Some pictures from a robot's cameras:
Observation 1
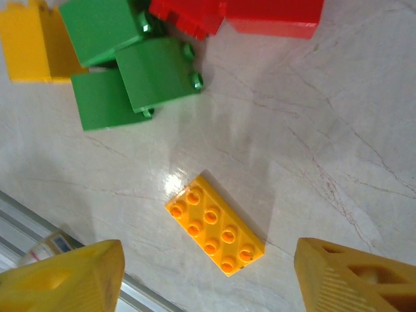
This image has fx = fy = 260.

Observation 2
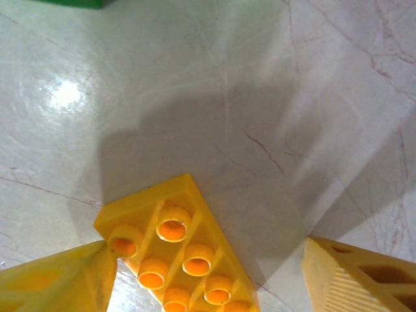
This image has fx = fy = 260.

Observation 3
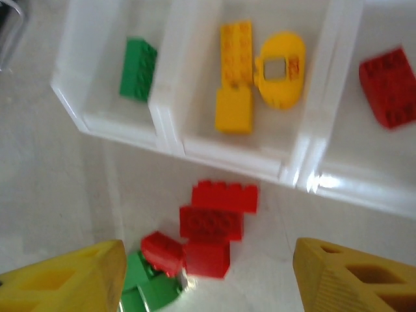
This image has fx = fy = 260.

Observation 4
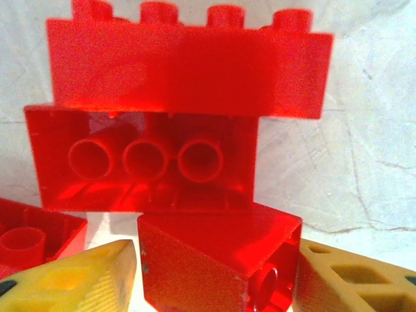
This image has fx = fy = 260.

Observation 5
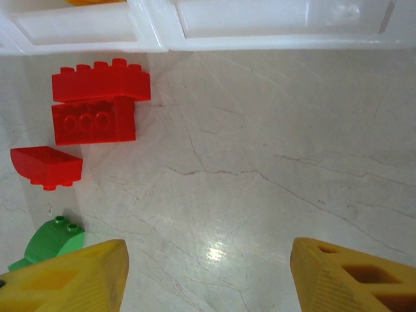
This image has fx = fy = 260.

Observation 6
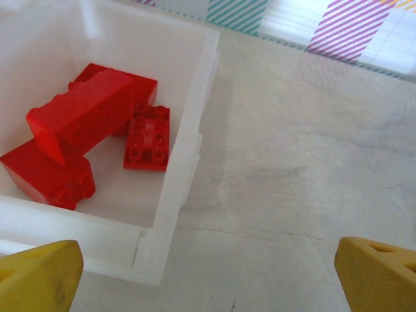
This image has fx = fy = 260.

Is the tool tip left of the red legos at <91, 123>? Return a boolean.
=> False
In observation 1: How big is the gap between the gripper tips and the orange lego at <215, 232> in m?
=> About 0.07 m.
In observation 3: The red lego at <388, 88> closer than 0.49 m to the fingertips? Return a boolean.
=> True
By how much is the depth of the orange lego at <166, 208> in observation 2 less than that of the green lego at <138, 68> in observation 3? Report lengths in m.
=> 0.20 m.
